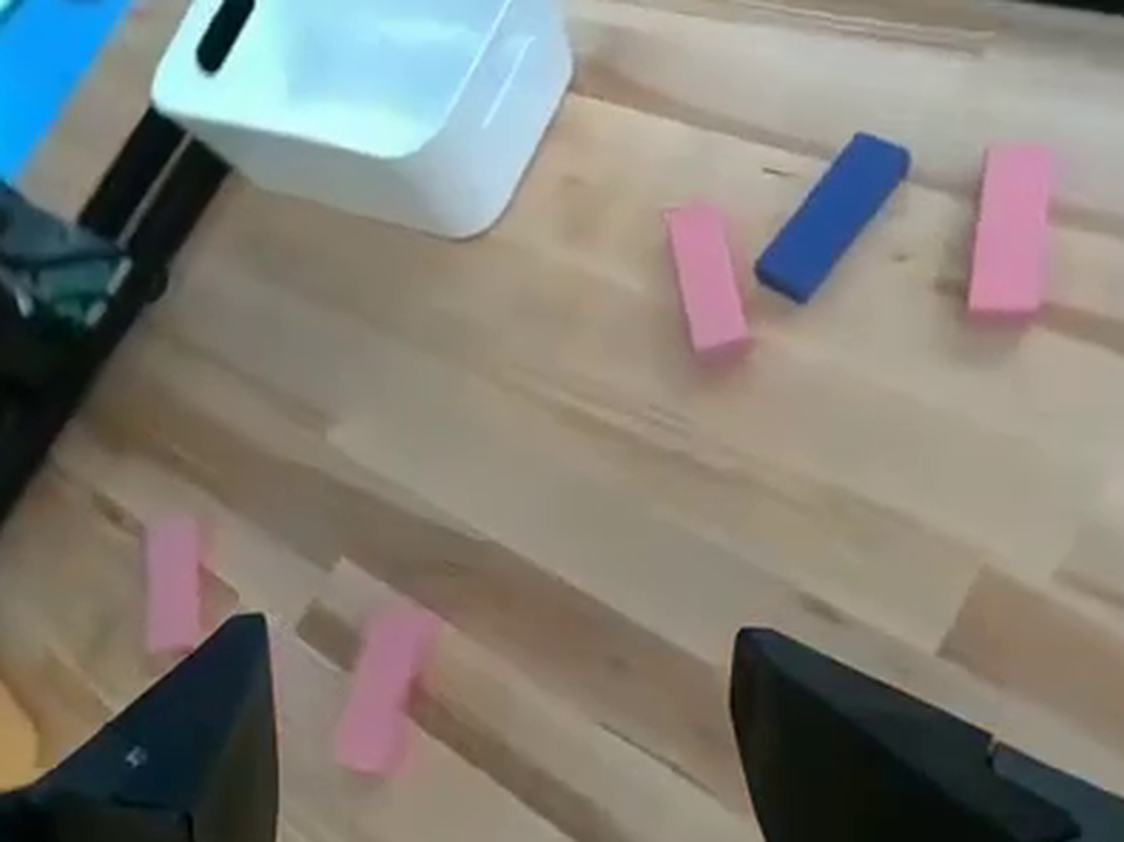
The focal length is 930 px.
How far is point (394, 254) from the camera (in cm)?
49.7
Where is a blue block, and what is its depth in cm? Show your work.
Pixel: (869, 169)
Edge pixels: (776, 289), (889, 143)
Span in pixels = sqrt((889 - 776)**2 + (289 - 143)**2) = 185 px
Real span ~ 7.8 cm
Depth = focal length * real span / span in pixels = 930 * 7.8 / 185 = 39.2 cm
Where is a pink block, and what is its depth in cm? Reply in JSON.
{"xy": [1008, 283], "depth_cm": 35.4}
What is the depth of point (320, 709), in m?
0.43
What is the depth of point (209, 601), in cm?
47.5
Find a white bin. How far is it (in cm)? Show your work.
Pixel: (374, 106)
Edge pixels: (166, 116), (550, 116)
Span in pixels = 550 - 166 = 384 px
Real span ~ 19.9 cm
Depth = focal length * real span / span in pixels = 930 * 19.9 / 384 = 48.2 cm
